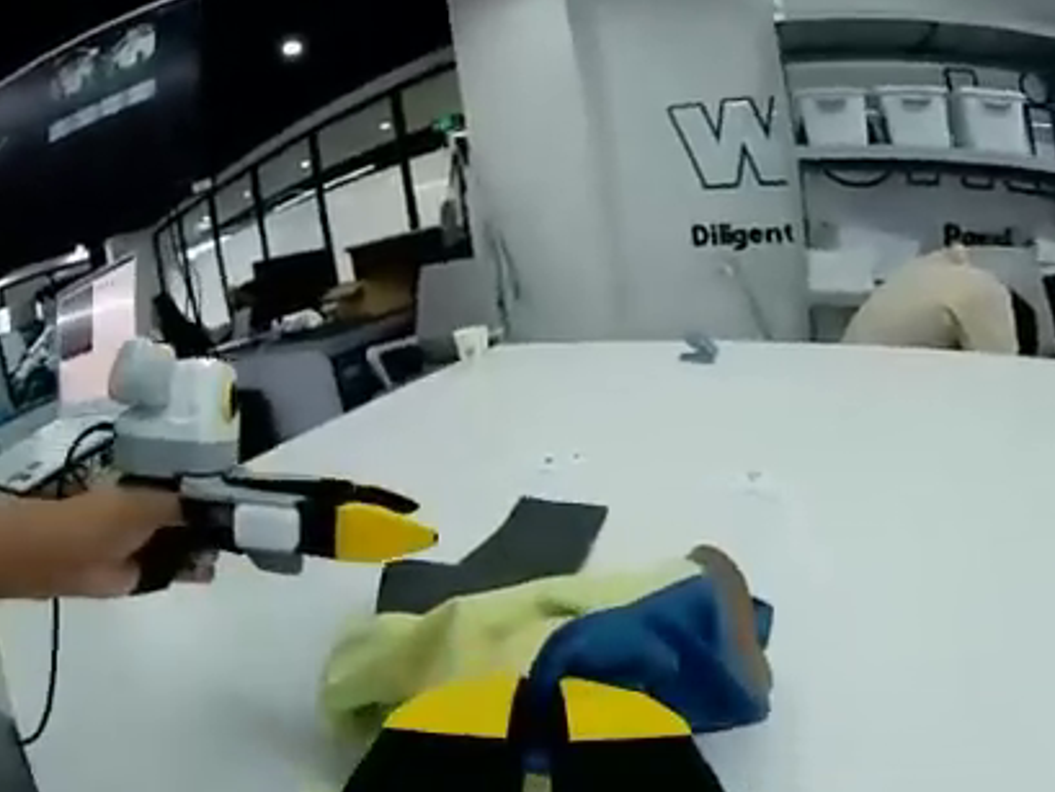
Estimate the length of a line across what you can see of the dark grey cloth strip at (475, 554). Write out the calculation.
True size: about 20.0 cm
Endpoints: (380, 581), (602, 520)
Apparent size = sqrt((602 - 380)^2 + (581 - 520)^2) = 230 px
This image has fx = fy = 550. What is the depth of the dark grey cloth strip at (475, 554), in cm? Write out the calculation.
Depth = focal length * true size / apparent size = 550 * 20.0 / 230 = 47.8 cm
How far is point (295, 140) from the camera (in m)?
4.240
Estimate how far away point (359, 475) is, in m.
0.668
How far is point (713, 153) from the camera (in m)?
2.320
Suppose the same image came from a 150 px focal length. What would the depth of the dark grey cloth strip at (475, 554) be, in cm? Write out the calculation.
Depth = focal length * true size / apparent size = 150 * 20.0 / 230 = 13.0 cm
